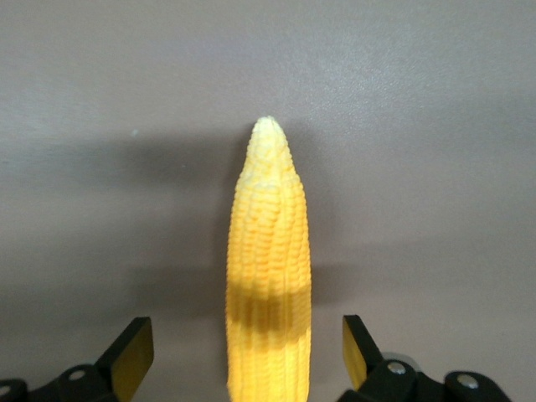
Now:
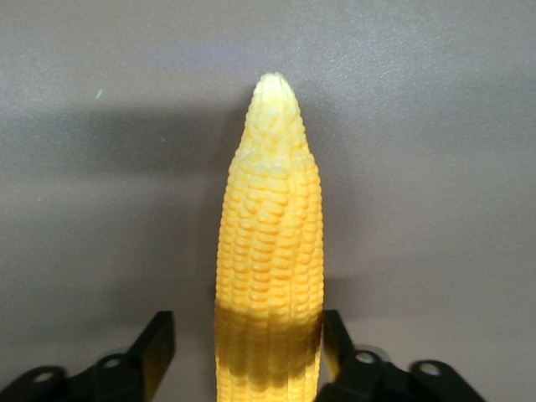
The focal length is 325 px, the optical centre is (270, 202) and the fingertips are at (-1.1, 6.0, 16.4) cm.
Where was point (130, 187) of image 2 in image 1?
[156, 202]
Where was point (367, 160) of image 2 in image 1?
[342, 177]
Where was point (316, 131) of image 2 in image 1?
[302, 156]
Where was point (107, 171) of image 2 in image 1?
[138, 191]
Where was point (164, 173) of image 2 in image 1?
[184, 191]
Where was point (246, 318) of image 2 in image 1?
[251, 299]
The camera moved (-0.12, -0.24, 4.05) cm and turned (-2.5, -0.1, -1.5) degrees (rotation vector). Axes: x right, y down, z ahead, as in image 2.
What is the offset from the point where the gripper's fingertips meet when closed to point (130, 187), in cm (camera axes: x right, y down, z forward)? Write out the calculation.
Same point in image 1: (156, 202)
Lens distortion: small
Corrected for the turn = (156, 202) rotated by (2.5, 0.1, 1.5) degrees = (157, 185)
Disparity in x = 157 − 130 = 27 px
Pixels from centre = 157 − 270 = -113 px
Depth = (focal length × move right − pixels from centre × move ahead) / disparity = (325 × (-0.12) − (-113) × 4.05) / 27 = (-39 − (-457.65)) / 27 = 418.65 / 27 = 15.5 cm
Right of the camera = (x − centre x) × depth / focal length = (130 − 270) × 15.5 / 325 = -6.7 cm
Down from the camera = (y − centre y) × depth / focal length = (187 − 202) × 15.5 / 325 = -0.7 cm
Offset = (right, down, depth) − fingertips = (-6.7, -0.7, 15.5) − (-1.1, 6.0, 16.4) = (-5.6, -6.7, -0.9) cm
Would closing now pinch that exact spot? no
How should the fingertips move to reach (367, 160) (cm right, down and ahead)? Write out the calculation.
Same point in image 1: (342, 177)
Lens distortion: small
Corrected for the turn = (342, 177) rotated by (2.5, 0.1, 1.5) degrees = (344, 165)
Disparity in x = 344 − 367 = -23 px
Pixels from centre = 344 − 270 = 74 px
Depth = (focal length × move right − pixels from centre × move ahead) / disparity = (325 × (-0.12) − 74 × 4.05) / (-23) = (-39 − 299.7) / (-23) = -338.7 / (-23) = 14.7 cm
Right of the camera = (x − centre x) × depth / focal length = (367 − 270) × 14.7 / 325 = 4.4 cm
Down from the camera = (y − centre y) × depth / focal length = (160 − 202) × 14.7 / 325 = -1.9 cm
Offset = (right, down, depth) − fingertips = (4.4, -1.9, 14.7) − (-1.1, 6.0, 16.4) = (5.5, -7.9, -1.7) cm
Would closing now pinch that exact spot? no
